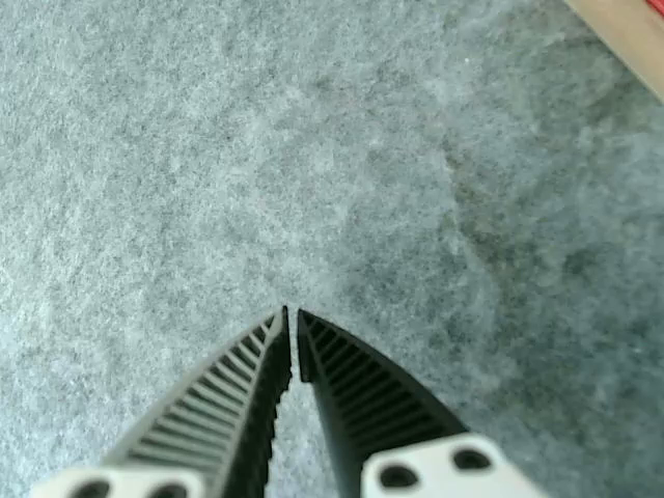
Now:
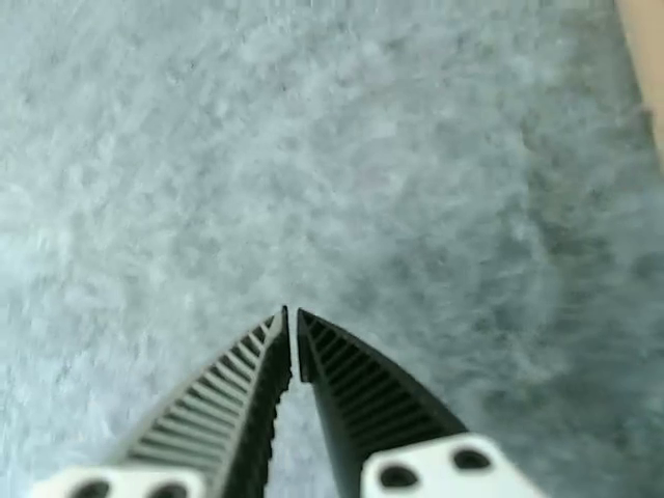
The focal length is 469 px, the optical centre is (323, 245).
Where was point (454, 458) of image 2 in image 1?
on the gripper
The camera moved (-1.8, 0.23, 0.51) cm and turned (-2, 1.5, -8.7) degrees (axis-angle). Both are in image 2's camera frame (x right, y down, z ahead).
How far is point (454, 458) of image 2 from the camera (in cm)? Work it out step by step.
In image 1: it moves with the camera, so can't triangulate
Depth ≈ 7.4 cm
